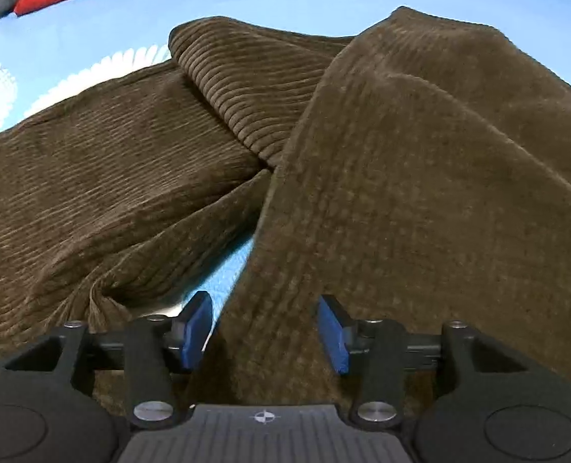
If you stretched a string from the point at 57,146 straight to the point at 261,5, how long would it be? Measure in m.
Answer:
0.299 metres
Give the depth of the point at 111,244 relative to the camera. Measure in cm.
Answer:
18.2 centimetres
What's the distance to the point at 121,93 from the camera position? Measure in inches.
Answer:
11.6 inches
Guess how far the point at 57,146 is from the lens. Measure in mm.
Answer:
256 millimetres
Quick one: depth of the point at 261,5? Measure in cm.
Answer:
40.3 centimetres
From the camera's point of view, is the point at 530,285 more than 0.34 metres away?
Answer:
No
